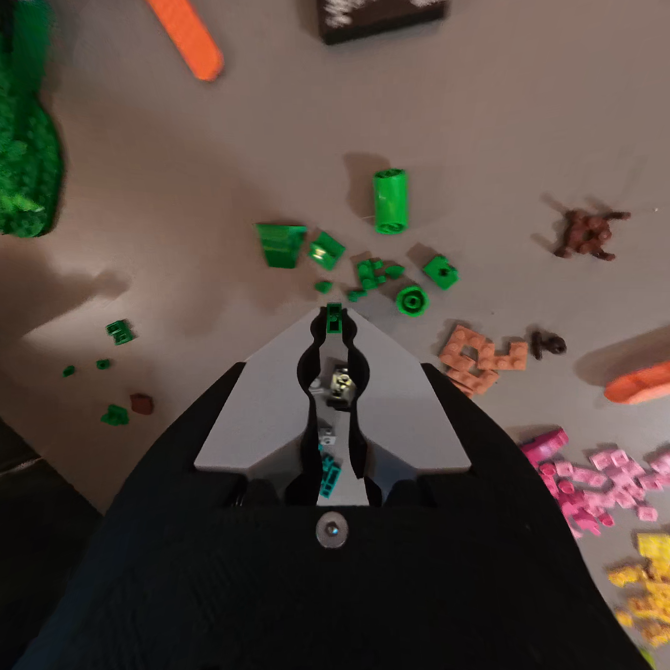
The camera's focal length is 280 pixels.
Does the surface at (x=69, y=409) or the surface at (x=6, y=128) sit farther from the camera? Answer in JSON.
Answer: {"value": "surface at (x=69, y=409)"}
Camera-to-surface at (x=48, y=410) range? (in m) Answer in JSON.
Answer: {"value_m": 0.279}
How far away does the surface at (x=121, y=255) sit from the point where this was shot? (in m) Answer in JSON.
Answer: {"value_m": 0.194}
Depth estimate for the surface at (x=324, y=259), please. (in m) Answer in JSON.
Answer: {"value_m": 0.154}
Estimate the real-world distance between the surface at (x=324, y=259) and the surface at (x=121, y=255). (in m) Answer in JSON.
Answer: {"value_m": 0.147}
